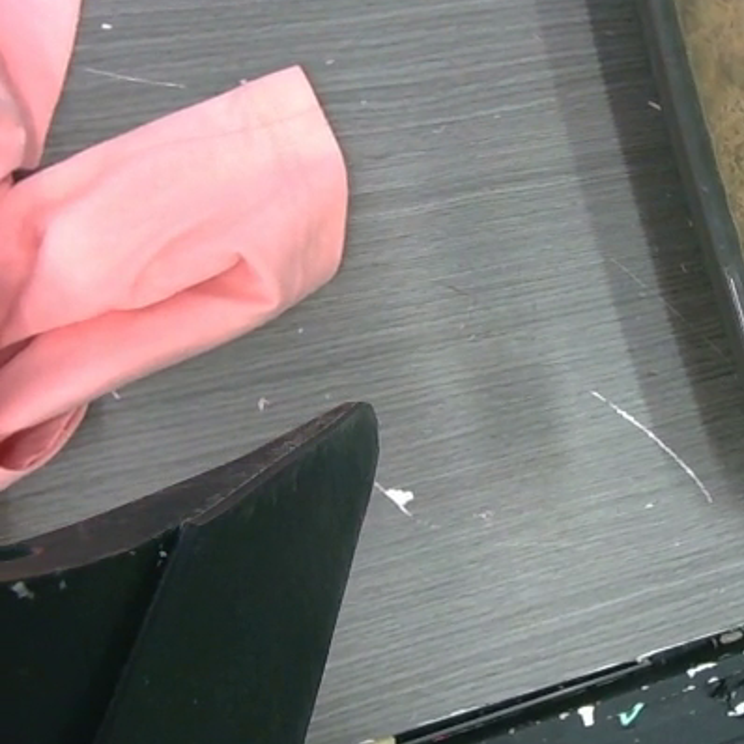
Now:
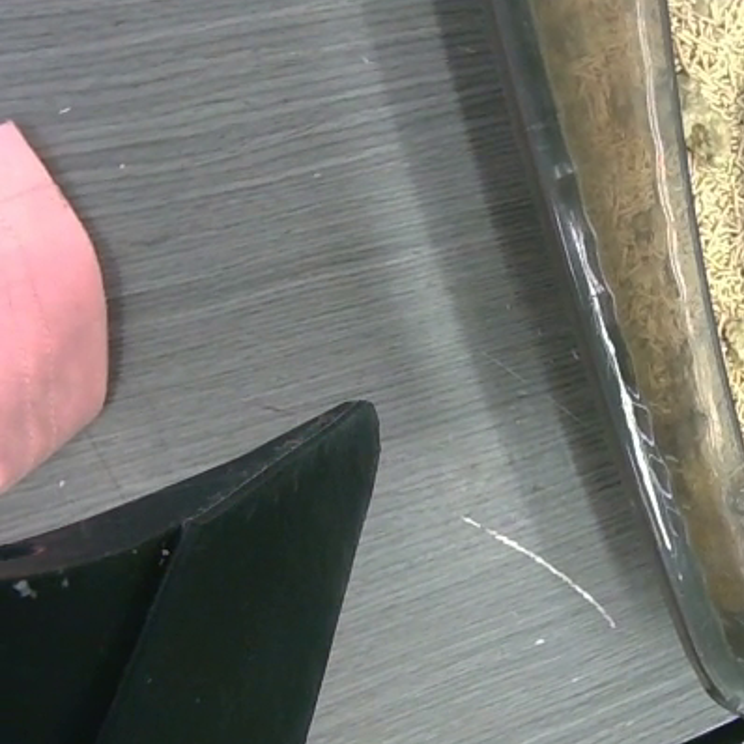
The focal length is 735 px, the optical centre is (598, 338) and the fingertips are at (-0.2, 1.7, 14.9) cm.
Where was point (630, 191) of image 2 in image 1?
[732, 127]
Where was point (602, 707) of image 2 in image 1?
[700, 572]
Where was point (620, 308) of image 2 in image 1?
[731, 210]
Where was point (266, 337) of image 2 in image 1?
[452, 233]
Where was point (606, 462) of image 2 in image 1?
[706, 358]
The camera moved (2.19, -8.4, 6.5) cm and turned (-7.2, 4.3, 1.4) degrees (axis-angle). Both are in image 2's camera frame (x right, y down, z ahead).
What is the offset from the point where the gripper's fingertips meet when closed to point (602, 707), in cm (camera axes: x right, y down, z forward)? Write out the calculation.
In image 1: (700, 572)
Lens distortion: small
Without the rotation = (700, 572) rotated by (7.2, -4.3, -1.4) degrees = (646, 471)
Disparity in y = 471 - 707 = -236 px
Pixels from centre = 471 - 338 = 133 px
Depth = (focal length * move down - pixels from centre * move ahead) / disparity = (735 * (-8.4) - 133 * 6.5) / (-236) = (-6174 - 864.5) / (-236) = -7038.5 / (-236) = 29.8 cm
Right of the camera = (x - centre x) * depth / focal length = (602 - 598) * 29.8 / 735 = 0.2 cm
Down from the camera = (y - centre y) * depth / focal length = (707 - 338) * 29.8 / 735 = 15.0 cm
From the fingertips = (right, down, depth) - fingertips = (0.2, 15.0, 29.8) - (-0.2, 1.7, 14.9) = (0.4, 13.3, 14.9) cm
Is that point where the fingertips would close? no
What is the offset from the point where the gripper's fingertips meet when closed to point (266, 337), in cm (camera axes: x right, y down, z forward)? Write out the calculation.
In image 1: (452, 233)
Lens distortion: small
Without the rotation = (452, 233) rotated by (7.2, -4.3, -1.4) degrees = (385, 138)
Disparity in y = 138 - 337 = -199 px
Pixels from centre = 138 - 338 = -200 px
Depth = (focal length * move down - pixels from centre * move ahead) / disparity = (735 * (-8.4) - (-200) * 6.5) / (-199) = (-6174 - (-1300)) / (-199) = -4874 / (-199) = 24.5 cm
Right of the camera = (x - centre x) * depth / focal length = (266 - 598) * 24.5 / 735 = -11.1 cm
Down from the camera = (y - centre y) * depth / focal length = (337 - 338) * 24.5 / 735 = 0.0 cm
From the fingertips = (right, down, depth) - fingertips = (-11.1, 0.0, 24.5) - (-0.2, 1.7, 14.9) = (-10.9, -1.7, 9.6) cm
Is that point where the fingertips would close? no
